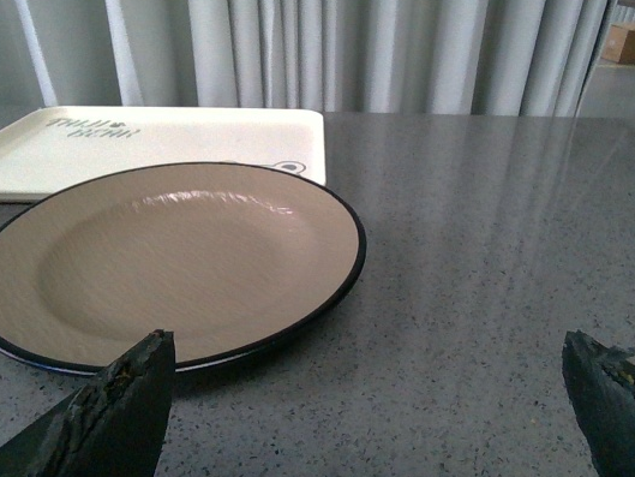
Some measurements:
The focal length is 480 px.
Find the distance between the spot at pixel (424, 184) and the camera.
19.2 in
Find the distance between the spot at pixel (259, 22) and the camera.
25.1 in
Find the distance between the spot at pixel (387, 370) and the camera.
10.4 in
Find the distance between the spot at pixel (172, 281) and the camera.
11.8 in
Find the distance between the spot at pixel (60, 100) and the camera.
27.3 in
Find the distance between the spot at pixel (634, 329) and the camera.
11.7 in
